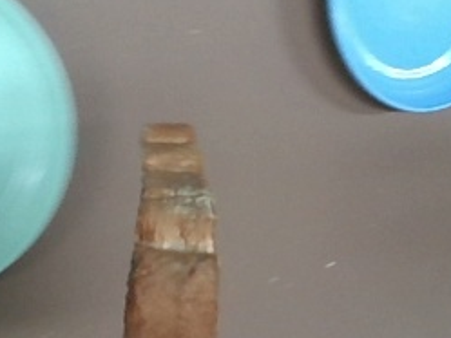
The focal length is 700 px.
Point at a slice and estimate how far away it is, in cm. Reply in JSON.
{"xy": [172, 304], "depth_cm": 12.5}
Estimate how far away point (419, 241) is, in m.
0.62
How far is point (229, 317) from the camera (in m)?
0.55
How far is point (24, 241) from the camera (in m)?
0.43
